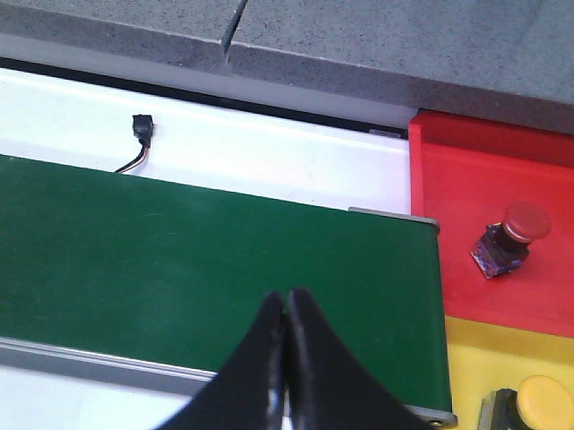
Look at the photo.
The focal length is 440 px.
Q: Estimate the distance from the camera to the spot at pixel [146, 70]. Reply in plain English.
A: The spot at pixel [146, 70] appears at a camera distance of 52.0cm.
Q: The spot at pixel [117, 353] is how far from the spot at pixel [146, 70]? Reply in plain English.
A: The Euclidean distance from the spot at pixel [146, 70] to the spot at pixel [117, 353] measures 34.7cm.
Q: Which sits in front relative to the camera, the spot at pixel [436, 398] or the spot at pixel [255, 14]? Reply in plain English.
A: Measured from the camera, the closer of the spot at pixel [436, 398] and the spot at pixel [255, 14] is the spot at pixel [436, 398].
